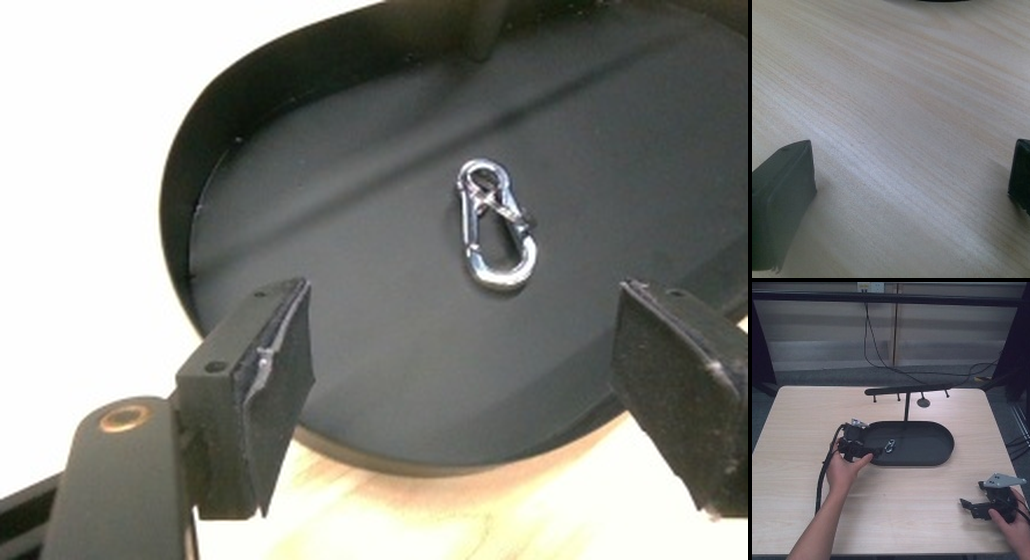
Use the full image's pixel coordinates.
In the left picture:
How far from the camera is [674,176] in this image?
0.20 meters

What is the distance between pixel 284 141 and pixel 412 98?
0.179 ft

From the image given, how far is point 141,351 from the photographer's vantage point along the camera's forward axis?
148mm

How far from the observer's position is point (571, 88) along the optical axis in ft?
0.70

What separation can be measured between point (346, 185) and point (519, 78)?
0.314 ft

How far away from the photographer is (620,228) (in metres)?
0.18

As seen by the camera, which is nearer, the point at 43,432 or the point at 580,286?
the point at 43,432

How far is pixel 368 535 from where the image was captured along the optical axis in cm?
13.2

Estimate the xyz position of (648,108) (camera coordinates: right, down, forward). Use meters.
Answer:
(0.121, -0.076, 0.214)

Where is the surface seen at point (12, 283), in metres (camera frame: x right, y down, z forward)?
(-0.103, 0.001, 0.153)

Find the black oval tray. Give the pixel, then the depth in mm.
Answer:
[267, 152], 182 mm

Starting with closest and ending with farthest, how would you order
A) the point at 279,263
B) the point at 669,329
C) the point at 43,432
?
the point at 669,329, the point at 43,432, the point at 279,263

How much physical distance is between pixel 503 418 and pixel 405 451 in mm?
31

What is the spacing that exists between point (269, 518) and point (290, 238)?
0.08 meters

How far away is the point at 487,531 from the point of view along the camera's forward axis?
0.14 meters

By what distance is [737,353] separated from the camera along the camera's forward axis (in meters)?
0.07

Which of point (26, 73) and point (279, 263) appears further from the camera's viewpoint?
point (26, 73)

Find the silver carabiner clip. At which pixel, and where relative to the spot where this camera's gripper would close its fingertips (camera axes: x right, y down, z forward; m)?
[496, 224], offset (0.025, -0.027, 0.066)

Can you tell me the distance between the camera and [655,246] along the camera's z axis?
18.2 centimetres
